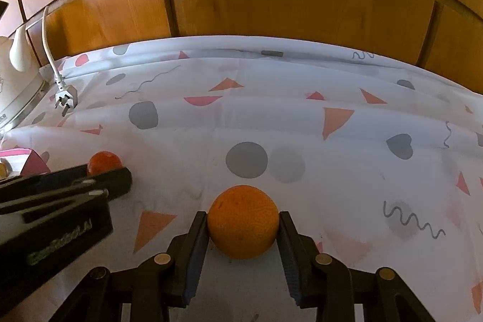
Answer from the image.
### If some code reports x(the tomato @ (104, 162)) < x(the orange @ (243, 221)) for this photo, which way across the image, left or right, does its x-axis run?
right

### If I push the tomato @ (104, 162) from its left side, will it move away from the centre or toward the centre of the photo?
toward the centre

